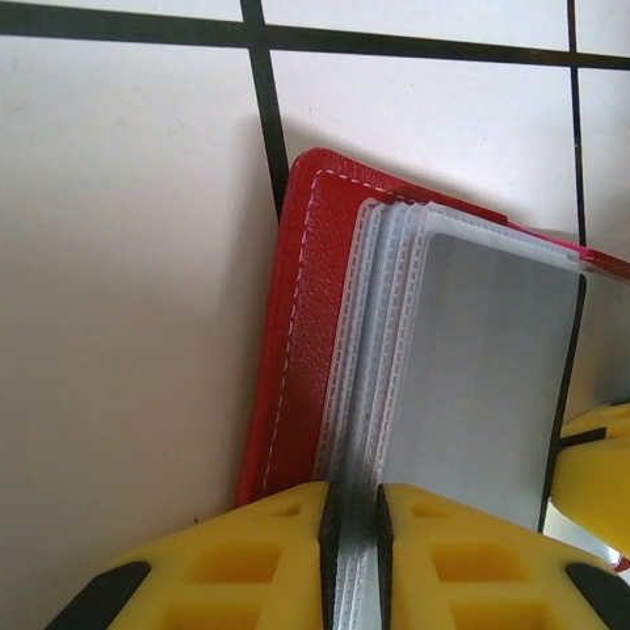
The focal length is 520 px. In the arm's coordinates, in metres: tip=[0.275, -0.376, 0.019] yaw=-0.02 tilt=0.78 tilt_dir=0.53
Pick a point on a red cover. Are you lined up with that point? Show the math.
Red cover: pixel (330, 187)
Spot straight below the gripper: (357, 507)
Offset right in the image ~ -0.006 m
Offset up in the image ~ 0.056 m
Image right, in the arm's axes = (cos(yaw), sin(yaw)) = (cos(-0.02), sin(-0.02)) = (1.000, -0.020)
Image up, in the arm's axes = (-sin(yaw), cos(yaw)) = (0.020, 1.000)
Move = offset right * image right + offset up * image up = -0.006 * (1.000, -0.020) + 0.056 * (0.020, 1.000) = (-0.005, 0.056) m
Goal = tip + move = (0.275, -0.376) + (-0.005, 0.056) = (0.270, -0.320) m
Distance to move = sqrt((-0.005)**2 + 0.056**2) = 0.056 m
Lined up (within 0.02 m)? 0.056 >= 0.02, so no
